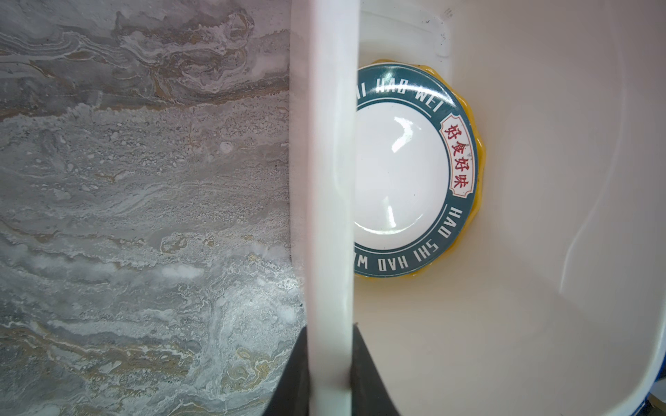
1. State whether the plastic bin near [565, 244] appears left or right of the gripper.
right
2. how much further forward from fingertips to the plastic bin
I need it in mm. Roughly is fine. Digits only.
90
3. how much further does the gripper need to advance to be level with the HAO SHI HAO WEI plate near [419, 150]
I need it in mm. Roughly is fine. Digits only.
164
